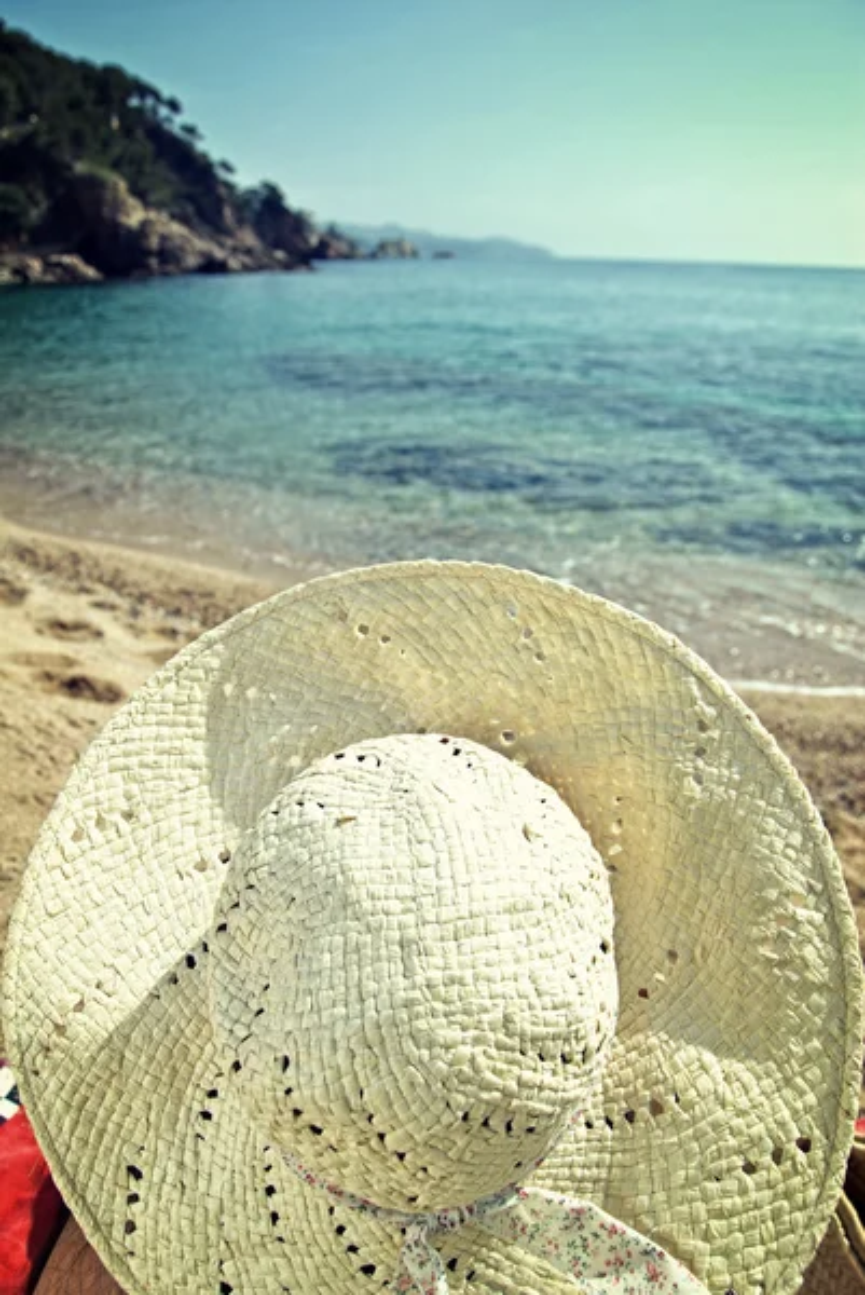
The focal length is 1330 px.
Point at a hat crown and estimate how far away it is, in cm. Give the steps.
Location: (417, 970)
Opposite edges: (408, 1207), (421, 737)
Apparent size = √((421 − 408)² + (1207 − 737)²) = 470 px
Physical size ≈ 20.0 cm
Depth = focal length × physical size ÷ apparent size = 1330 × 20.0 ÷ 470 = 56.6 cm
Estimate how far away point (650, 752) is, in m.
0.571
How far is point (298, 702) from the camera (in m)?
0.573
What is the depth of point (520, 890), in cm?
56.8
